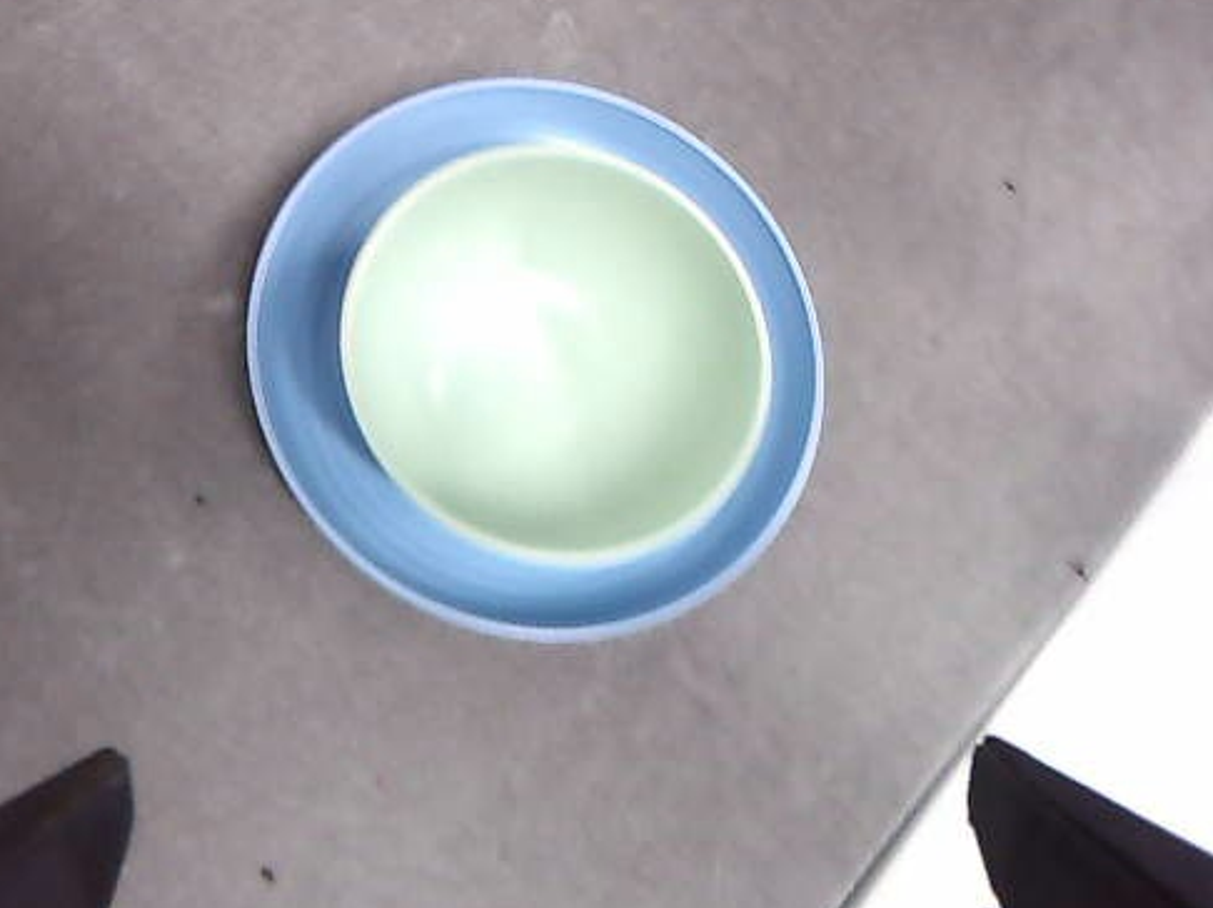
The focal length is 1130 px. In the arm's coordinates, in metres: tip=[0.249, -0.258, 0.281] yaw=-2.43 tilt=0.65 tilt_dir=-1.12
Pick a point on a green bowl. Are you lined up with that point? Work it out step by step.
Green bowl: at (555, 340)
Spot straight below the gripper: (406, 800)
Offset right in the image: about 0.047 m
Offset up in the image: about 0.159 m
Image right, in the arm's axes = (cos(yaw), sin(yaw)) = (cos(-2.43), sin(-2.43)) = (-0.757, -0.653)
Image up, in the arm's axes = (-sin(yaw), cos(yaw)) = (0.653, -0.757)
Move = offset right * image right + offset up * image up = 0.047 * (-0.757, -0.653) + 0.159 * (0.653, -0.757) = (0.068, -0.151) m
Target = tip + move = (0.249, -0.258) + (0.068, -0.151) = (0.317, -0.409) m
Length of the move = sqrt(0.068^2 + (-0.151)^2) = 0.166 m
Lined up (within 0.02 m)? 0.166 >= 0.02, so no
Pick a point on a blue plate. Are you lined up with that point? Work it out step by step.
Blue plate: at (490, 589)
Spot straight below the gripper: (406, 800)
Offset right in the image: about 0.025 m
Offset up in the image: about 0.068 m
Image right, in the arm's axes = (cos(yaw), sin(yaw)) = (cos(-2.43), sin(-2.43)) = (-0.757, -0.653)
Image up, in the arm's axes = (-sin(yaw), cos(yaw)) = (0.653, -0.757)
Move = offset right * image right + offset up * image up = 0.025 * (-0.757, -0.653) + 0.068 * (0.653, -0.757) = (0.025, -0.068) m
Target = tip + move = (0.249, -0.258) + (0.025, -0.068) = (0.274, -0.326) m
Length of the move = sqrt(0.025^2 + (-0.068)^2) = 0.072 m
Lined up (within 0.02 m)? 0.072 >= 0.02, so no
